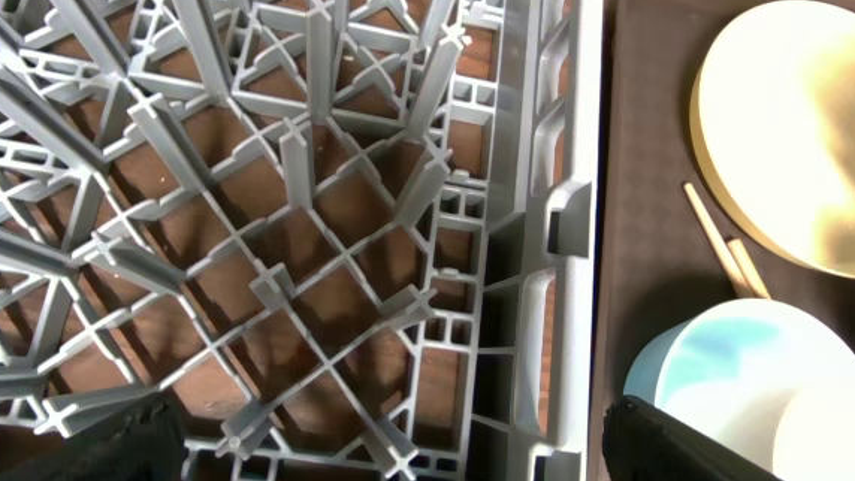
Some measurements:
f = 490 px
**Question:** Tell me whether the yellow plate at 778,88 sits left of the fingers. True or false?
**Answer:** false

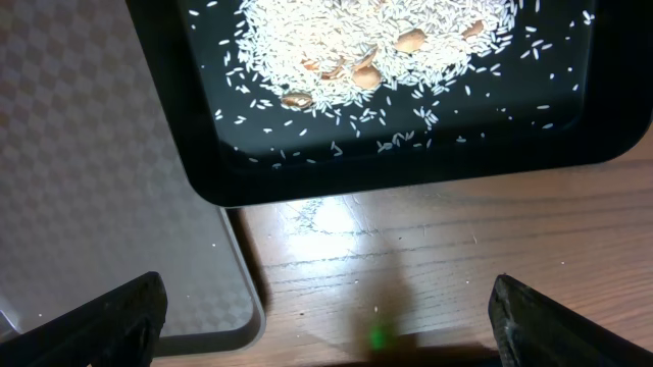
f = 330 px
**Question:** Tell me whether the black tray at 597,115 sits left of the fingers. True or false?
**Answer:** false

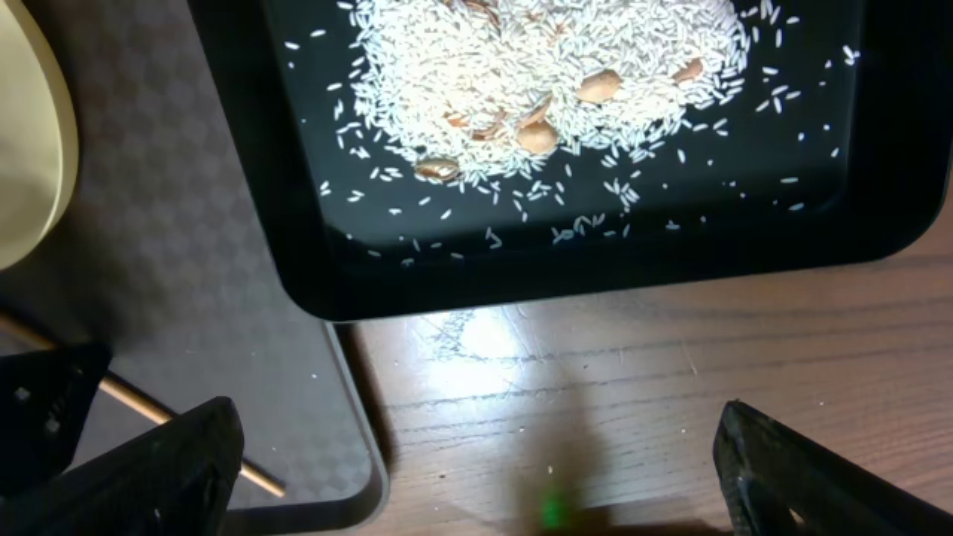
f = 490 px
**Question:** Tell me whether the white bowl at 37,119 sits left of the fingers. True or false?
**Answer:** true

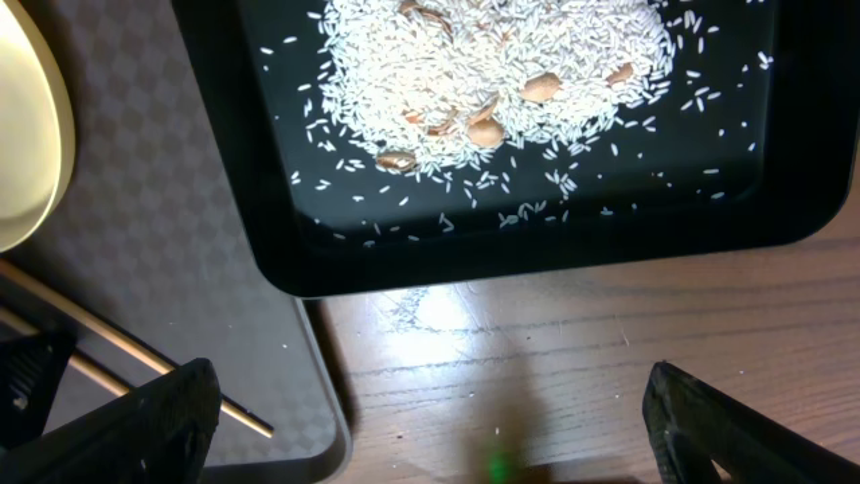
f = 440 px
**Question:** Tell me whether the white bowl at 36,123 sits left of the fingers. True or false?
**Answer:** true

